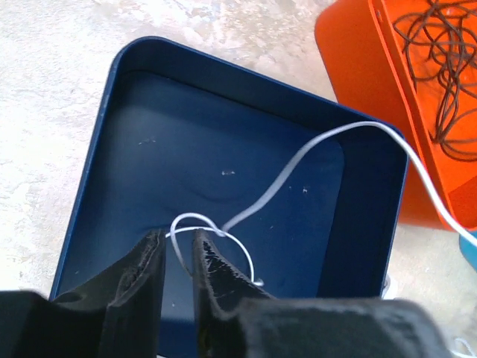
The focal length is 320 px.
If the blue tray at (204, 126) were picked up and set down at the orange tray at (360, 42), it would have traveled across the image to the right.
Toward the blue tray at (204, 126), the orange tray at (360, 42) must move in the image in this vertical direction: down.
